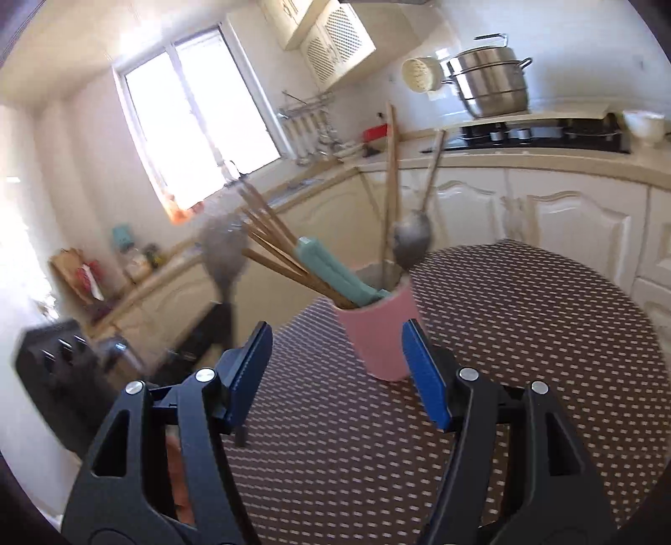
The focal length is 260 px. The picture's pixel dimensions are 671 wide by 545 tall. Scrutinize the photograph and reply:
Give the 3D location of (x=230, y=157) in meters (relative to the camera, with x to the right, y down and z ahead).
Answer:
(-0.732, -0.686, 1.566)

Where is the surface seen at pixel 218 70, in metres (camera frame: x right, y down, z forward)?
(-0.864, -1.355, 1.354)

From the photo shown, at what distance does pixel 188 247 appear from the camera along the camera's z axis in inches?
55.94

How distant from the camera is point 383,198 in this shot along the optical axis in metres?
1.222

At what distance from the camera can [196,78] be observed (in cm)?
130.6

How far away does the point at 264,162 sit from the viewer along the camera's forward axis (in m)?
1.677

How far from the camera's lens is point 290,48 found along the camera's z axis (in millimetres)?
1376

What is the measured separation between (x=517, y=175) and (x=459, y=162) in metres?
0.199

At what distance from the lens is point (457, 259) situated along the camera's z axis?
15.56 inches

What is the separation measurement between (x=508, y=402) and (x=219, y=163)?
5.949 ft

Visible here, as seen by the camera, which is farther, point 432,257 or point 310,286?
point 432,257

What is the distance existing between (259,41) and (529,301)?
81.72 inches

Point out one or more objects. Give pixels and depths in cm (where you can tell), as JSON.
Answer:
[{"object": "cup", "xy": [380, 336], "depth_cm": 22.5}, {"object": "held spoon", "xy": [222, 256]}]

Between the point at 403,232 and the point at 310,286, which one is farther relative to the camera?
the point at 310,286

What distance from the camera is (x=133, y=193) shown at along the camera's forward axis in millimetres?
1252

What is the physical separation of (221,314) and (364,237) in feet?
4.046

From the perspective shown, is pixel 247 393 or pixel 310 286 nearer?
pixel 247 393

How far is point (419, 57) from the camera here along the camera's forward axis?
1062 millimetres
